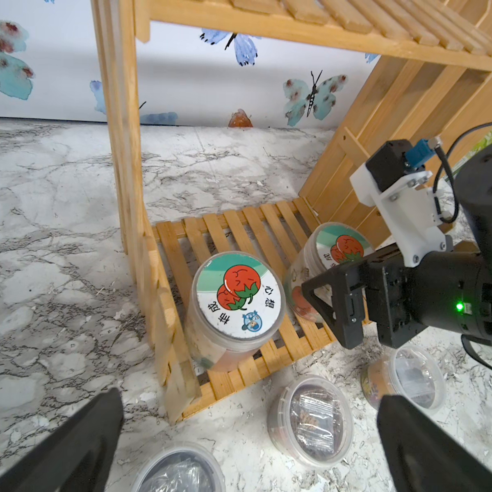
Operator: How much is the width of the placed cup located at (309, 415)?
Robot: approximately 7.2 cm
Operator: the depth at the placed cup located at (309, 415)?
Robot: approximately 24.7 cm
